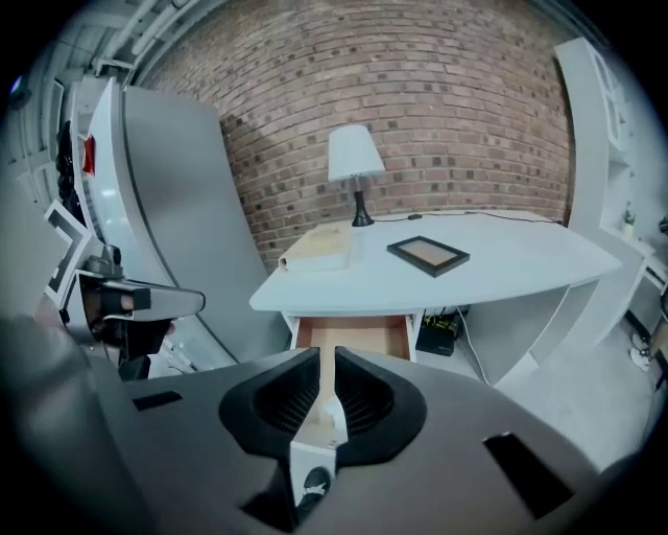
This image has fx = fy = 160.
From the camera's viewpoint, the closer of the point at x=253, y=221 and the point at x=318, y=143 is the point at x=318, y=143.
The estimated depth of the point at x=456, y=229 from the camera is 42.6 cm.
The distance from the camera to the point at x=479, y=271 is 23.9 cm.
